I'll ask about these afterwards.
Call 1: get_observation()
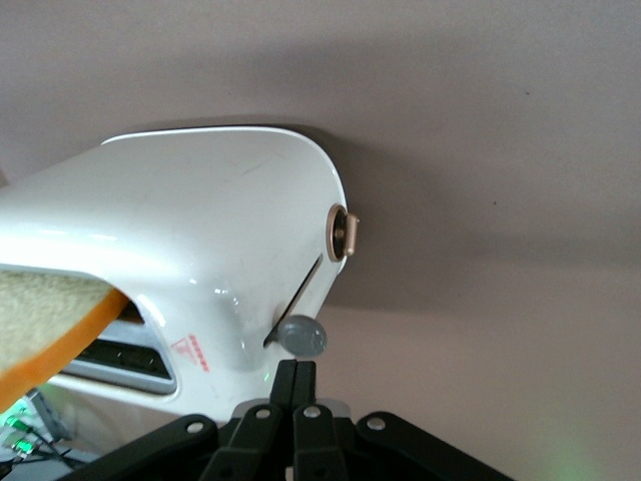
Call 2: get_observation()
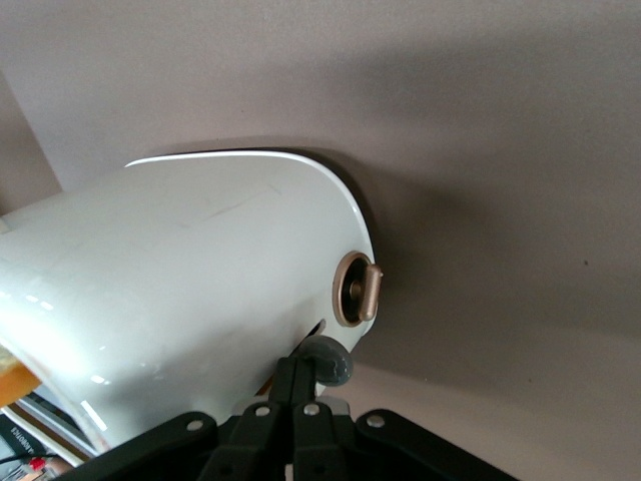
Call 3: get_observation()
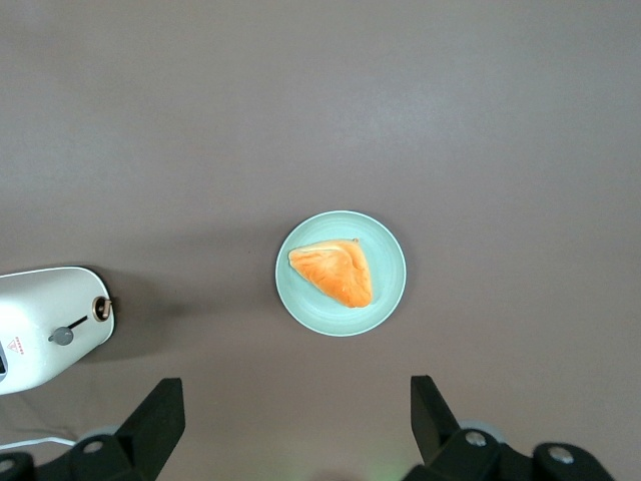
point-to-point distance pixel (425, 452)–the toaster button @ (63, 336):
0.517 meters
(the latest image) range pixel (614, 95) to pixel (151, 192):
0.706 meters
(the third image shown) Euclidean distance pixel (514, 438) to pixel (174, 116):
0.770 meters
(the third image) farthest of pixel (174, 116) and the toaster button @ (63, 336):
pixel (174, 116)
